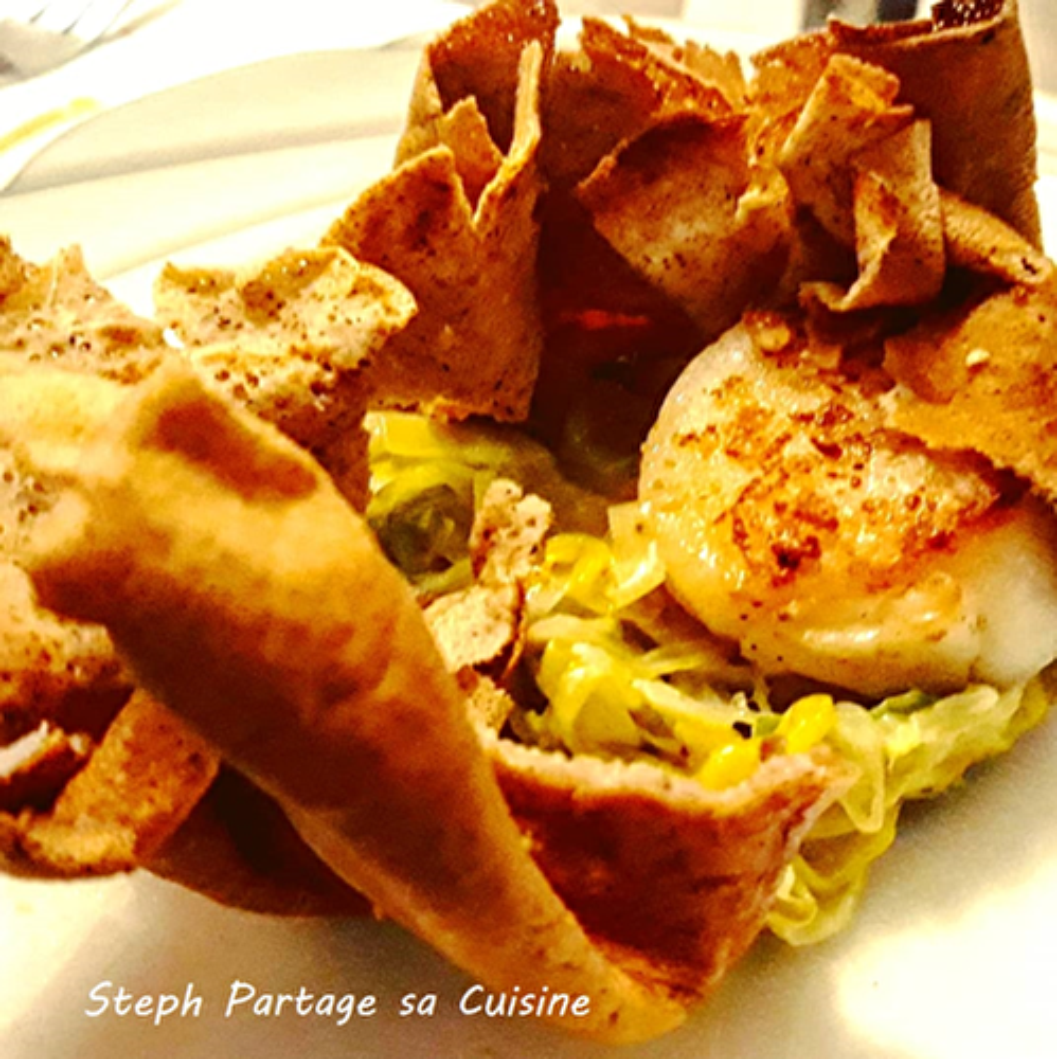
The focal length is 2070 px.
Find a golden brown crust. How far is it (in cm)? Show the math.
Location: (320, 689)
Edges: (111, 428), (625, 1038)
Size in the image = √((625 - 111)² + (1038 - 428)²) = 798 px
Physical size ≈ 8.0 cm
Distance from the camera = focal length · physical size / size in the image = 2070 · 8.0 / 798 = 20.8 cm
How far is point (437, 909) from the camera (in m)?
0.237
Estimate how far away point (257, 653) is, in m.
0.204
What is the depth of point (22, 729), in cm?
26.3
